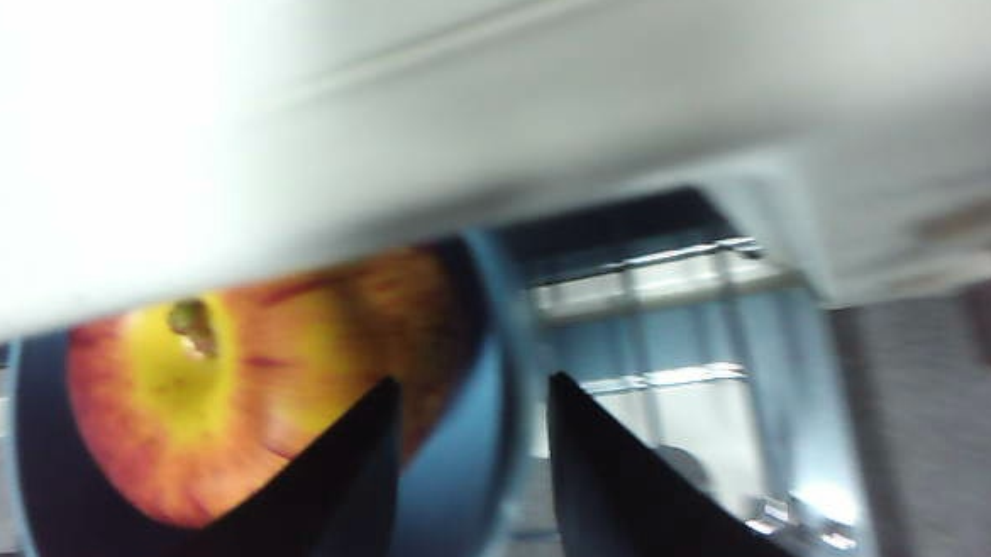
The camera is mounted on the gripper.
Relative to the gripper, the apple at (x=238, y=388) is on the left.
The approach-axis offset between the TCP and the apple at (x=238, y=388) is 0.6 centimetres.
